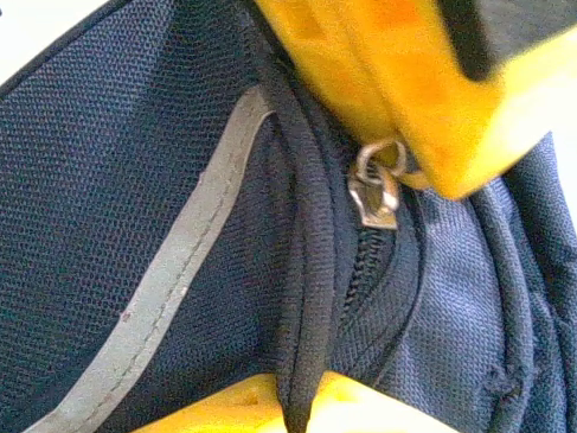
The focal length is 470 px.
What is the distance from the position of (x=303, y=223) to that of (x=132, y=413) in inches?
2.32

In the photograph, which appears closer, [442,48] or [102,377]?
[442,48]

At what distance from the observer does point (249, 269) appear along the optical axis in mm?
104

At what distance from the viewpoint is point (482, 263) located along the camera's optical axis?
0.393 feet

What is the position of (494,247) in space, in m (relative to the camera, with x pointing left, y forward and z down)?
(-0.053, 0.121, 0.008)

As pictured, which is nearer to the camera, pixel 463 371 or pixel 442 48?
pixel 442 48

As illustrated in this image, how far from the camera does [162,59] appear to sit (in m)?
0.118

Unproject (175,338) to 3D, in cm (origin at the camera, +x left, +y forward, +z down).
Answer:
(2.5, 10.4, 2.8)

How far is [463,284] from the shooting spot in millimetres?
116

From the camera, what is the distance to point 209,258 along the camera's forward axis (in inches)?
4.20

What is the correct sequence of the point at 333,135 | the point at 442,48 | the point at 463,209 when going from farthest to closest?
1. the point at 463,209
2. the point at 333,135
3. the point at 442,48

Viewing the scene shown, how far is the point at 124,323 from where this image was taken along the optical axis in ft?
0.347

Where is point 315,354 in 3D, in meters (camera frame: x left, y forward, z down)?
(-0.005, 0.080, 0.024)

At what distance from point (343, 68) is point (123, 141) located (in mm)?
61

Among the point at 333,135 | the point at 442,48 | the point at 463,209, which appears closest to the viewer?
the point at 442,48

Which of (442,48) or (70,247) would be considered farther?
(70,247)

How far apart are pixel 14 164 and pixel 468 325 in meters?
0.119

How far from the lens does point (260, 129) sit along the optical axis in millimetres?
106

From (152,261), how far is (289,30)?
0.059 meters

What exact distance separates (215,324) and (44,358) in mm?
42

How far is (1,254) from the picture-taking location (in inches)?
4.44

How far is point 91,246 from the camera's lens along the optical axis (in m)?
0.110

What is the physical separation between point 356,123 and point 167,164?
4.8 cm
